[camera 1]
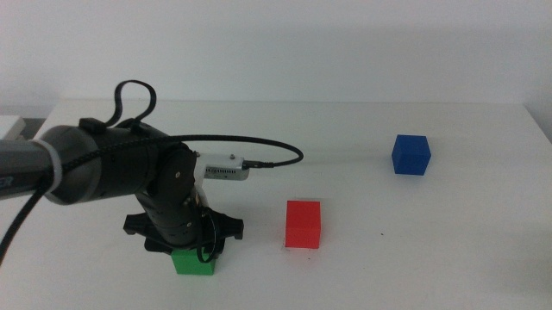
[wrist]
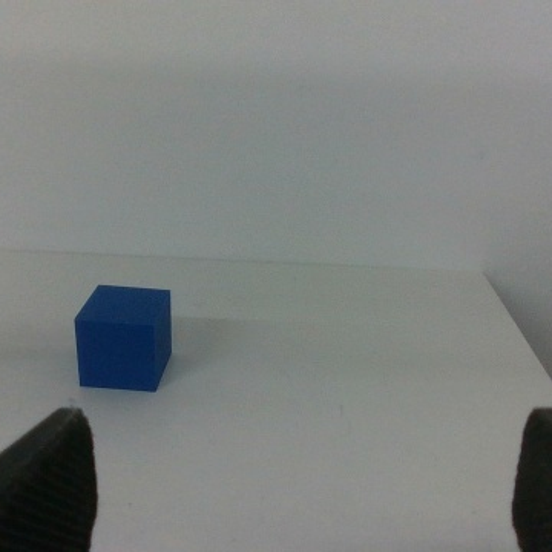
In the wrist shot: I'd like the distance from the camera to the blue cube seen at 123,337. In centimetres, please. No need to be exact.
43 cm

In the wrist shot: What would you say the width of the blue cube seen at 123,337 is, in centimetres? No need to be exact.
6 cm

